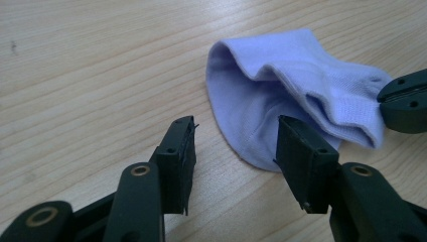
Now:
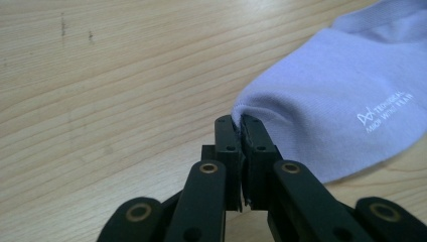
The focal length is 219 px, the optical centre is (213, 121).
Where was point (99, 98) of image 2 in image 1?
[21, 116]
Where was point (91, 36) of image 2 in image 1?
[14, 47]
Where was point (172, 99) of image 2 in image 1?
[110, 111]
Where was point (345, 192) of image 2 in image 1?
hidden
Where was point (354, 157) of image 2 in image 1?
hidden
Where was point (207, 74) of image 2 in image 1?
[150, 80]
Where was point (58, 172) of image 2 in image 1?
out of view
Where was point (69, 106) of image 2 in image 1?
out of view
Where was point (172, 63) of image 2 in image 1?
[111, 71]
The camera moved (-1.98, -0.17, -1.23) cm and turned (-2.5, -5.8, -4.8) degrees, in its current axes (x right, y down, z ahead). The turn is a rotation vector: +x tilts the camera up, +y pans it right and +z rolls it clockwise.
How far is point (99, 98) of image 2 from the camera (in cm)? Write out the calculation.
Match in image 1: (21, 116)
Lens distortion: small
Corrected for the turn = (21, 116) rotated by (2.5, 5.8, 4.8) degrees = (58, 93)
Shift in x = 58 - 99 = -41 px
Pixels from centre = 58 - 213 = -155 px
Depth = (focal length × move right - pixels from centre × move ahead) / shift = (219 × (-1.98) - (-155) × (-1.23)) / (-41) = (-433.62 - 190.65) / (-41) = -624.27 / (-41) = 15.2 cm
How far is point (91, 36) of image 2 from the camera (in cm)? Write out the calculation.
Match in image 1: (14, 47)
Lens distortion: small
Corrected for the turn = (14, 47) rotated by (2.5, 5.8, 4.8) degrees = (55, 28)
Shift in x = 55 - 91 = -36 px
Pixels from centre = 55 - 213 = -158 px
Depth = (focal length × move right - pixels from centre × move ahead) / shift = (219 × (-1.98) - (-158) × (-1.23)) / (-36) = (-433.62 - 194.34) / (-36) = -627.96 / (-36) = 17.4 cm
